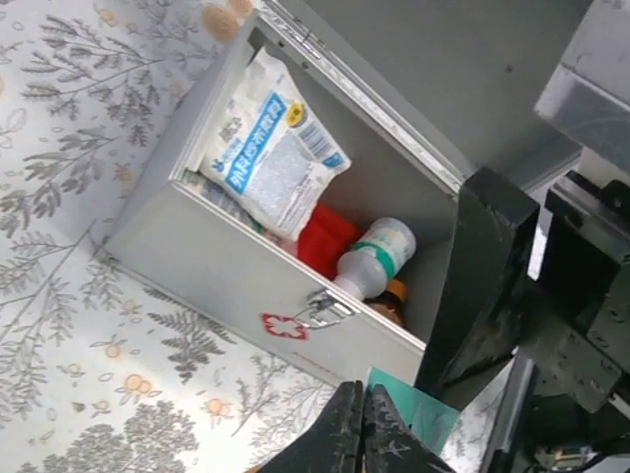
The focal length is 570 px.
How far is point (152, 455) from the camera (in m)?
0.369
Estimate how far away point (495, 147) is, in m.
0.488
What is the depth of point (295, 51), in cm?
38.9
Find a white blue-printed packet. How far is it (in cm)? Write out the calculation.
Position in the image: (274, 158)
Opposite edges: (238, 201), (306, 105)
Size in pixels = sqrt((306 - 238)**2 + (201 - 105)**2) = 118 px
True size ~ 8.7 cm
Distance = focal length * true size / size in pixels = 570 * 8.7 / 118 = 42.0 cm
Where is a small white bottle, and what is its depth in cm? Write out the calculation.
Position in the image: (380, 253)
Opposite edges: (357, 242), (392, 276)
Size in pixels = sqrt((392 - 357)**2 + (276 - 242)**2) = 49 px
True size ~ 4.2 cm
Distance = focal length * true size / size in pixels = 570 * 4.2 / 49 = 48.9 cm
